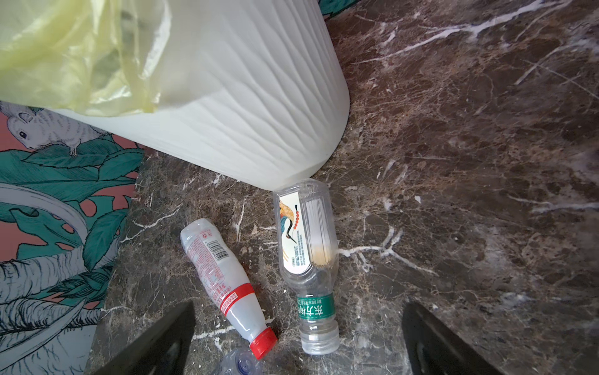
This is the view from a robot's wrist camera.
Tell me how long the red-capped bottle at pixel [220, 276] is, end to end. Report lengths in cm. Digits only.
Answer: 19.9
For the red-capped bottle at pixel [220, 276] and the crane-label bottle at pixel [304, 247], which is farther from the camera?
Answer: red-capped bottle
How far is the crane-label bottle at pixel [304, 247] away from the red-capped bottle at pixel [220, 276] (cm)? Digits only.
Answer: 13.6
